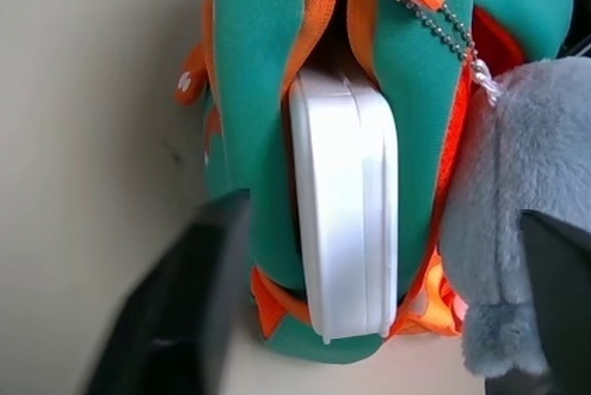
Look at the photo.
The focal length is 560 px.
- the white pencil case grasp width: 3.2 cm
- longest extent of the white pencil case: 10.0 cm
